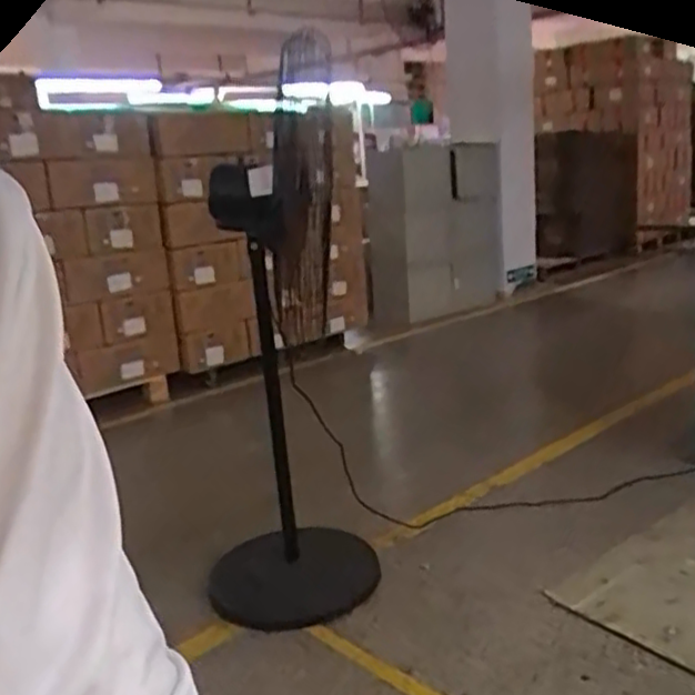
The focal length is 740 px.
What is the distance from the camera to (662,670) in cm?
162.2

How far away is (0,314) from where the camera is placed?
23.9 centimetres

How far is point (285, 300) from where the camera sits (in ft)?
5.733

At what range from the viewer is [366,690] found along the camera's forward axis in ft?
5.119

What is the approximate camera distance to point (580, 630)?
176.1 cm

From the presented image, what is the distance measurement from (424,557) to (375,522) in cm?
16.2

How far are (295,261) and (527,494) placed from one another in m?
1.258

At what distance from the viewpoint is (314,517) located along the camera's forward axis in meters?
2.024

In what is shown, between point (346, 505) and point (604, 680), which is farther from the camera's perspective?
point (346, 505)

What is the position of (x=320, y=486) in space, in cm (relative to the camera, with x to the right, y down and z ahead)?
(-7.5, 38.4, 205.1)

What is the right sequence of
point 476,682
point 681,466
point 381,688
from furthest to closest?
point 681,466, point 476,682, point 381,688

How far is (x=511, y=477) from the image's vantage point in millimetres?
2536

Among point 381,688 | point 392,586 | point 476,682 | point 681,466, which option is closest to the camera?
point 381,688

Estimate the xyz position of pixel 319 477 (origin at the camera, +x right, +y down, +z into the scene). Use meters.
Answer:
(-0.078, 0.360, 2.054)

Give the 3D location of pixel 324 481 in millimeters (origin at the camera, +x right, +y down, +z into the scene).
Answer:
(-63, 369, 2051)

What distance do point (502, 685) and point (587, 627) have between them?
246mm

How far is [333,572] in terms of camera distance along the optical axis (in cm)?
188.1

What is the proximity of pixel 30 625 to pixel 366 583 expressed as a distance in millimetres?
1744

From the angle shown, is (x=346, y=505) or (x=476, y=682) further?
(x=346, y=505)

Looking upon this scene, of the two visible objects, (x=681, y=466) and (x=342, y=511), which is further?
(x=681, y=466)

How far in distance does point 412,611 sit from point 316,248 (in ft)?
3.055

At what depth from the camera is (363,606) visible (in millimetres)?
1853

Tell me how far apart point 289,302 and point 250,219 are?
0.215 meters
